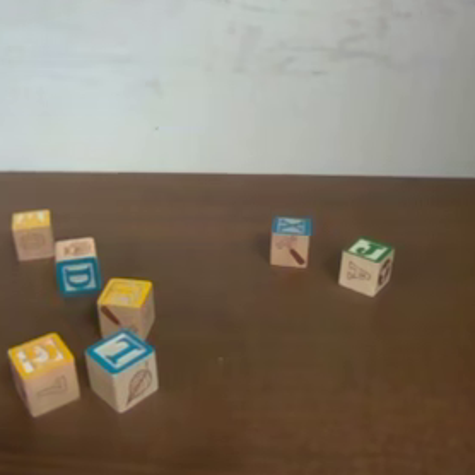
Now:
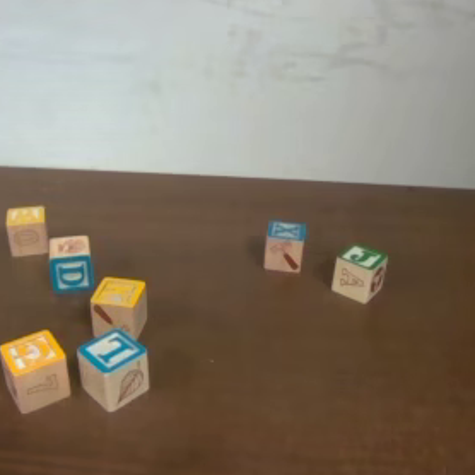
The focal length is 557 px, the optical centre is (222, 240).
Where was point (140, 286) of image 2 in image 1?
[147, 286]
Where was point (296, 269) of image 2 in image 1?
[302, 264]
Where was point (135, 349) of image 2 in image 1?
[143, 349]
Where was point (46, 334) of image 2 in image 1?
[54, 336]
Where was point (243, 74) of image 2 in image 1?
[244, 70]
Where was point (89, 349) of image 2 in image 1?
[97, 350]
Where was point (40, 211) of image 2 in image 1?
[45, 214]
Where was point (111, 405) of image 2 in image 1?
[121, 406]
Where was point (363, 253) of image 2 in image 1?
[369, 246]
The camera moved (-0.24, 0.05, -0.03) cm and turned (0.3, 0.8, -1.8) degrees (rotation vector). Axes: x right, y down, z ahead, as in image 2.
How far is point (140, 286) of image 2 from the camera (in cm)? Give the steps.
Match in image 1: (147, 286)
Lens distortion: small
Without the rotation = (147, 286) rotated by (-0.3, -0.8, 1.8) degrees = (138, 287)
Parallax in x = 138 - 140 = -2 px, too small to triangulate
Depth by eye ≈ 38.8 cm
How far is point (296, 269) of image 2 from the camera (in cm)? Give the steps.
Match in image 1: (302, 264)
Lens distortion: small
Without the rotation = (302, 264) rotated by (-0.3, -0.8, 1.8) degrees = (293, 269)
Parallax in x = 293 - 296 = -3 px, too small to triangulate
Depth by eye ≈ 47.3 cm
